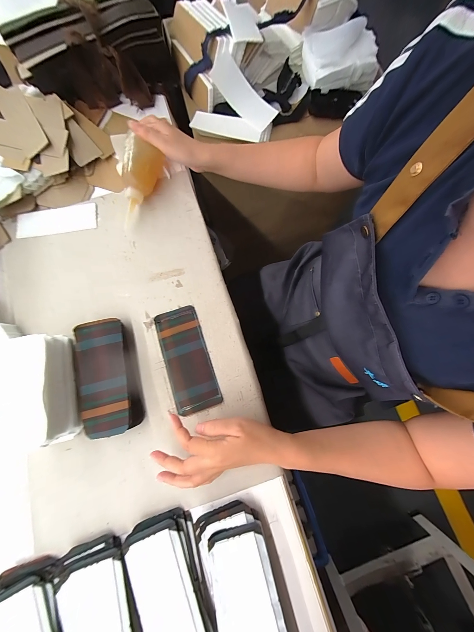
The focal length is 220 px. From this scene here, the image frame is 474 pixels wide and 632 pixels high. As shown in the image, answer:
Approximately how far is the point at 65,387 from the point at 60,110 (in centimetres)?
49.9

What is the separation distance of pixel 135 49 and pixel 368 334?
2.186 ft

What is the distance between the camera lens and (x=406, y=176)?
8.25 inches

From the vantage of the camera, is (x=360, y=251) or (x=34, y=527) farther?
(x=34, y=527)

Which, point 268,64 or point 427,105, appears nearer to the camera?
point 427,105

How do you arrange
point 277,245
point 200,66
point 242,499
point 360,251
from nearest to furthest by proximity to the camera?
point 360,251 → point 242,499 → point 200,66 → point 277,245

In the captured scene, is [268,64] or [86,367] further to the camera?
[268,64]

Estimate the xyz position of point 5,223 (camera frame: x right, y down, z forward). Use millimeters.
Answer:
(-431, -172, 419)

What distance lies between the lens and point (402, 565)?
73.5cm

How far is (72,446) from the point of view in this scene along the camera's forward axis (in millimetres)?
342

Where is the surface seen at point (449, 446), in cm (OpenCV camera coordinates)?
(25.2, 15.5, 26.7)

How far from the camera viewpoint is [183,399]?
1.140 ft

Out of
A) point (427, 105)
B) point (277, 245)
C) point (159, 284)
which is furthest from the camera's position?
point (277, 245)

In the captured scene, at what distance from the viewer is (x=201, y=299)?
0.38 m

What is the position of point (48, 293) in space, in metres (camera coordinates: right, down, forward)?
(-0.331, -0.040, 0.396)

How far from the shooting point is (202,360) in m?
0.36

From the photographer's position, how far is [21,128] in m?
0.42

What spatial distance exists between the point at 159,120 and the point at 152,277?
27.4 centimetres

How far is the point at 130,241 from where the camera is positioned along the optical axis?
40.9 cm

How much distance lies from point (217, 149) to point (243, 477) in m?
0.54

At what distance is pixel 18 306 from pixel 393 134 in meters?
0.58

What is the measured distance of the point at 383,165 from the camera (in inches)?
9.18

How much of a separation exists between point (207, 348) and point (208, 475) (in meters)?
0.17
